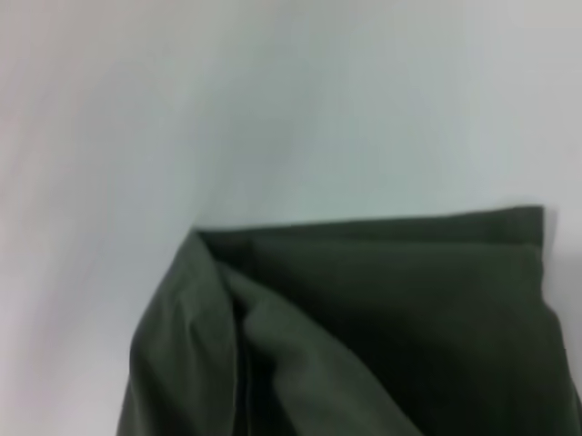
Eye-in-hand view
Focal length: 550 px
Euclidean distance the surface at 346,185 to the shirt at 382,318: 0.085 metres.
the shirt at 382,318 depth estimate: 0.305 metres.
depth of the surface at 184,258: 0.357 metres.
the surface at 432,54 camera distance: 0.353 metres.
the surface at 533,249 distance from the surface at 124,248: 0.267 metres.
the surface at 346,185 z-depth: 0.340 metres.
